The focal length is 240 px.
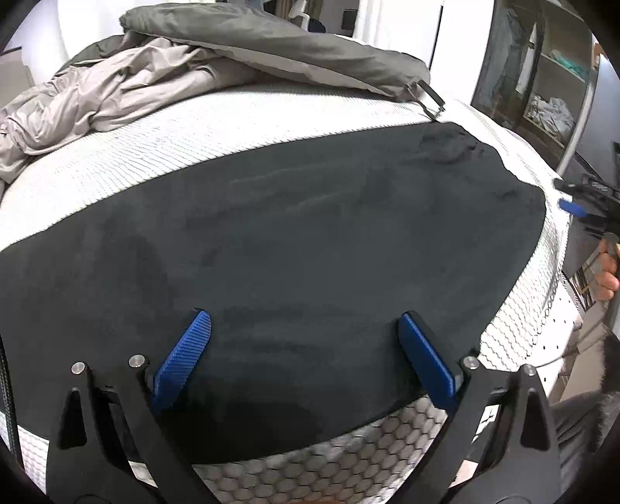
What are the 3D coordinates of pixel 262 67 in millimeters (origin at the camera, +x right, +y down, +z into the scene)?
(-99, -437, 430)

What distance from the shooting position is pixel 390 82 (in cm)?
48.4

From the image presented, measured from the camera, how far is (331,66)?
0.441 m

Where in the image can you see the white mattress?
(194, 128)

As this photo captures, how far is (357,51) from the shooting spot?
426 millimetres

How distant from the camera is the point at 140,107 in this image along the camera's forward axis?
40.2cm

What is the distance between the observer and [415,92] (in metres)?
0.516

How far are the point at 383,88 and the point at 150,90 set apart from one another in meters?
0.597

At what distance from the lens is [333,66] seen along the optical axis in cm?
44.2

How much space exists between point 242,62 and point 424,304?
0.607 meters

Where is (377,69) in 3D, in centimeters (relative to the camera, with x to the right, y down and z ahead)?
(18.7, -47.3, 46.1)

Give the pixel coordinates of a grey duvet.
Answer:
(271, 43)

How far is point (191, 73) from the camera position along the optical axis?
0.427m

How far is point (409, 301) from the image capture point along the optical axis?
141 mm
